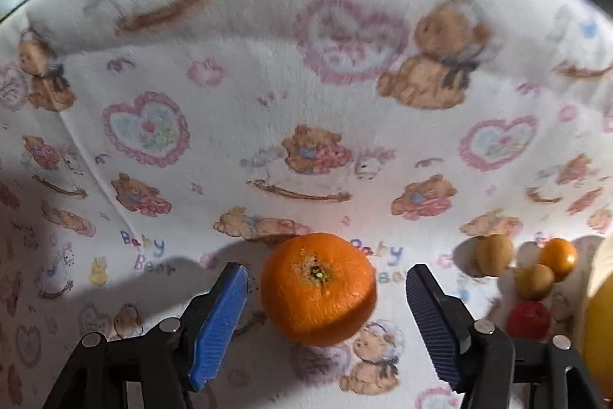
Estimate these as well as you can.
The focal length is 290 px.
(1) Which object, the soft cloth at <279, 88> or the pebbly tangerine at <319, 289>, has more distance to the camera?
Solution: The pebbly tangerine is further away.
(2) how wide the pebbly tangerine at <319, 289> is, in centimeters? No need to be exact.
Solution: About 5 centimeters across.
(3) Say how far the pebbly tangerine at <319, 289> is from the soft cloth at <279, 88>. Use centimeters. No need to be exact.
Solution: Just about 7 centimeters.
